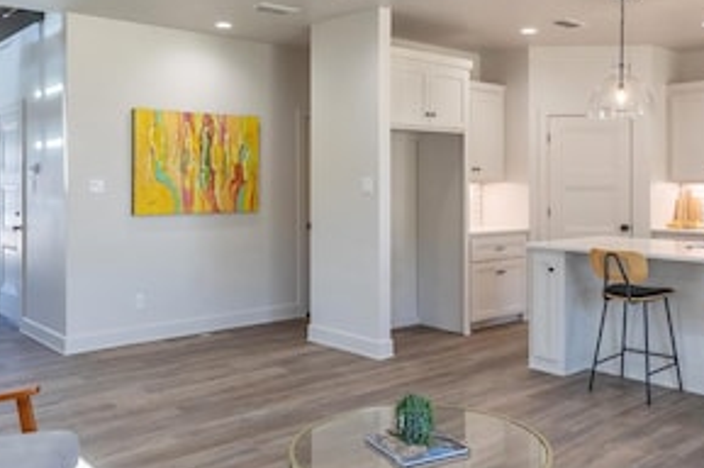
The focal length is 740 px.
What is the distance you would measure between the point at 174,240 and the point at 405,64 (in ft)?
8.13

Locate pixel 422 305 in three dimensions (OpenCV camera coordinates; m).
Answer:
(0.67, 0.65, 6.96)

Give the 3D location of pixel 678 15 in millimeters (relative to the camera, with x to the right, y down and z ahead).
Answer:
(2569, -1714, 5568)

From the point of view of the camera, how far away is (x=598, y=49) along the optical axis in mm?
6775

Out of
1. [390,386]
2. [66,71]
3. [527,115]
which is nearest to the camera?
[390,386]

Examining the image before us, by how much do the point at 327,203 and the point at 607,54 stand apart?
3.07 m

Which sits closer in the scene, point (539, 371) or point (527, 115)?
point (539, 371)

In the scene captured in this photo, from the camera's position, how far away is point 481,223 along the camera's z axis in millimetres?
7313

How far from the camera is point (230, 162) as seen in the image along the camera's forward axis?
6707 mm

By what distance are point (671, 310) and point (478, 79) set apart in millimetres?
3414

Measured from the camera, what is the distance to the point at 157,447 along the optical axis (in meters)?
3.95

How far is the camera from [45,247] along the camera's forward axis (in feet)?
20.7

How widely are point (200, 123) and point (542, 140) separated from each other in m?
3.17

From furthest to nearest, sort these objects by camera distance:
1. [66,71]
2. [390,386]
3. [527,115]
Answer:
[527,115] > [66,71] > [390,386]

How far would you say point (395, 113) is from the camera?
589 centimetres

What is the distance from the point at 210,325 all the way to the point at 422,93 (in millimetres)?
2760

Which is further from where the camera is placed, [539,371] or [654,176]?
[654,176]

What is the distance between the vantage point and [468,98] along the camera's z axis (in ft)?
21.3

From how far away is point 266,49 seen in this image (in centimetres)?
693

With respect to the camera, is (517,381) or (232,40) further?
(232,40)

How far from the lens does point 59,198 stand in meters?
6.02

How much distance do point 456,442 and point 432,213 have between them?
420 cm

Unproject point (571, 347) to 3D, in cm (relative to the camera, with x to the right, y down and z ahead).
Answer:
(152, 77, 510)
